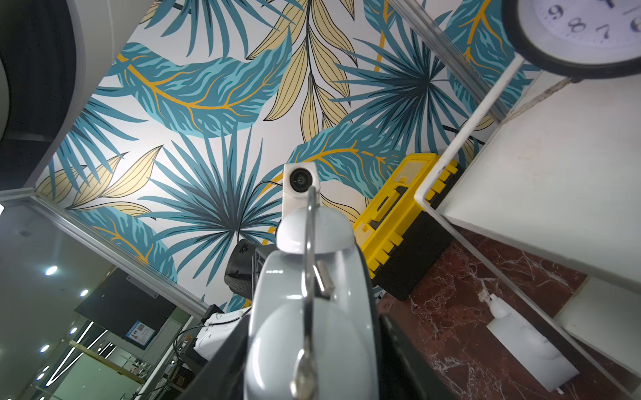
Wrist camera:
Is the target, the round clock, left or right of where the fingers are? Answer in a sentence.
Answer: The answer is right.
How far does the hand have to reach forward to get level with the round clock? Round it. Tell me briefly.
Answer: Roughly 10 centimetres ahead of the tips.
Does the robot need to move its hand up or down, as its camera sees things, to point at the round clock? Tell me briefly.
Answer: Up, in the image.
